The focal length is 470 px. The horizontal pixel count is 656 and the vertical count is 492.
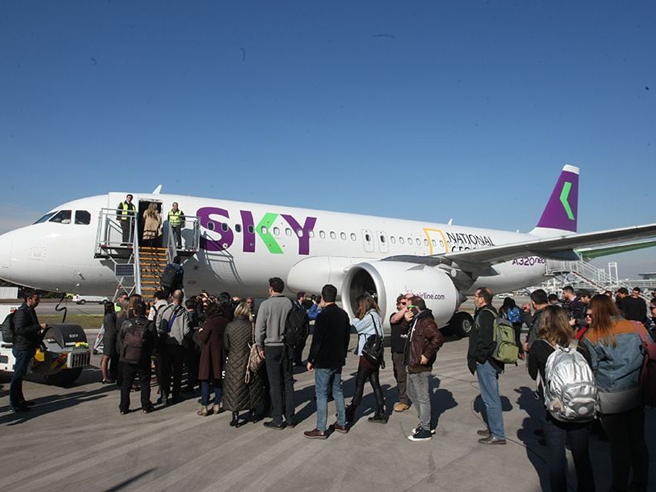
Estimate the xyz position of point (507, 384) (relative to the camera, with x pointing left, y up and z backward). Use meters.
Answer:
(-2.89, -2.22, -7.64)

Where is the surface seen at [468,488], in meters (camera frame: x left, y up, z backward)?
(-1.08, -1.87, -3.66)

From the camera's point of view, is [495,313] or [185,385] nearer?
[495,313]

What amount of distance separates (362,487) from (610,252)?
21469 mm

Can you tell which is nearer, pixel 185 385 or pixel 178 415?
pixel 178 415

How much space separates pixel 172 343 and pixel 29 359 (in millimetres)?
1769

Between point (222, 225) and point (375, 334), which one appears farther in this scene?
point (222, 225)

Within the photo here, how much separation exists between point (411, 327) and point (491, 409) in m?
1.25

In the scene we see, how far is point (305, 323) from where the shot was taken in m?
5.84

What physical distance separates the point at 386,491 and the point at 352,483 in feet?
0.95

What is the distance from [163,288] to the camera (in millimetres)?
9567

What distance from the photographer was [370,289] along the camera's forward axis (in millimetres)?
12451

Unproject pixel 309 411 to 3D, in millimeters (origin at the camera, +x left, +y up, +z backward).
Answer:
(235, -2088, -5961)

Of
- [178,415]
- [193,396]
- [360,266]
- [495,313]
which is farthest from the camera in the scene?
[360,266]

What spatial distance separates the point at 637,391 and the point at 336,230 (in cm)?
1123

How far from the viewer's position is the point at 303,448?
4.53 m

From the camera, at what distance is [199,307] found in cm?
911

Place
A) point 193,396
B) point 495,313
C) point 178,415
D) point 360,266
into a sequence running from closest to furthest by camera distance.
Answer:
point 495,313 → point 178,415 → point 193,396 → point 360,266

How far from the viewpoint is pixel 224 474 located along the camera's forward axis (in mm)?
3868

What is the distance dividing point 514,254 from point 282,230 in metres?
6.34

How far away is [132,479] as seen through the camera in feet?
12.3

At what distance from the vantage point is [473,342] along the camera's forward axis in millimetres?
4745

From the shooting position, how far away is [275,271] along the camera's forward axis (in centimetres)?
1308
